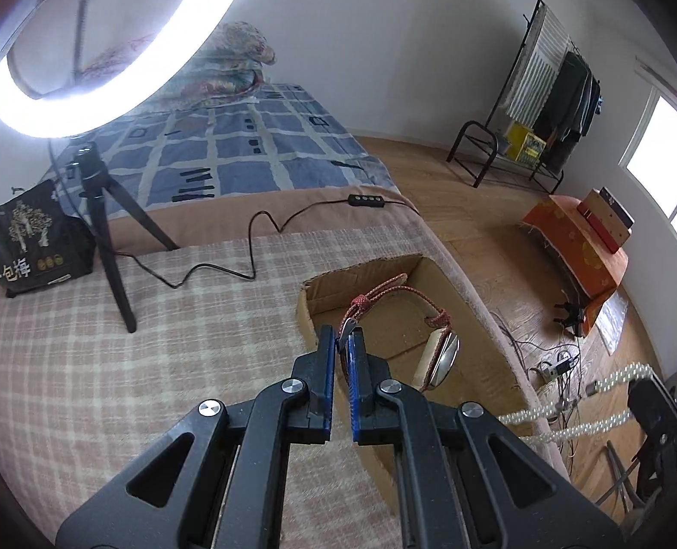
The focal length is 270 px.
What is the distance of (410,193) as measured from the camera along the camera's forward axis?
3.973 feet

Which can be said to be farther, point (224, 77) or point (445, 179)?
point (445, 179)

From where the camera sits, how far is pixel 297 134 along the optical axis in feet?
2.17

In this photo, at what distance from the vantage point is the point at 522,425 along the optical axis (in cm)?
18.8

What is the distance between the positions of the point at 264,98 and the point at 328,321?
0.99m

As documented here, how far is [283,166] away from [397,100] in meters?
1.34

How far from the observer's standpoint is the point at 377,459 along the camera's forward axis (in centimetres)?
16.0

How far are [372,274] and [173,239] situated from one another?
27.6 centimetres

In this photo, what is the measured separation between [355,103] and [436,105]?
2.057ft

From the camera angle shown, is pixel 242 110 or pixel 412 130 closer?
pixel 242 110

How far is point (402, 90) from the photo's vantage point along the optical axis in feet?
4.44

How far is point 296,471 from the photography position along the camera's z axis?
19.1 centimetres

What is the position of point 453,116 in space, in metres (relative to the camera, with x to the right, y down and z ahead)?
(0.862, -1.182, 1.593)

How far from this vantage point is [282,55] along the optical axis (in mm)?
985

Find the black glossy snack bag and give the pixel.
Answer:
(35, 241)

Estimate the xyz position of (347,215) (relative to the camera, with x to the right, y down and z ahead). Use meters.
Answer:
(0.016, -0.098, 0.433)

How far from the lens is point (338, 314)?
12.02 inches

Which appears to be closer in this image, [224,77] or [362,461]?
[362,461]
